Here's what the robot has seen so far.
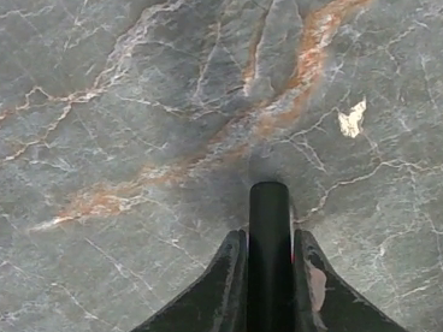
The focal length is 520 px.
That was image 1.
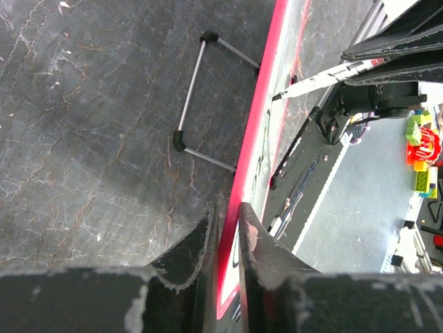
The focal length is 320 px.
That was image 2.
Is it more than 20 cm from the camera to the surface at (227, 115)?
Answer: Yes.
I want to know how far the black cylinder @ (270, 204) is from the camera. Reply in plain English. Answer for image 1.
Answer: The picture puts the black cylinder @ (270, 204) at a depth of 14.1 cm.
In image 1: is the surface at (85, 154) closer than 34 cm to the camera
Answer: Yes.
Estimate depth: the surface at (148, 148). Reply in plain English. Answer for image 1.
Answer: In camera coordinates, the surface at (148, 148) has a depth of 14.8 cm.
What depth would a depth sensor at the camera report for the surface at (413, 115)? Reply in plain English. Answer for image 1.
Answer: The range from the camera to the surface at (413, 115) is 13.2 cm.
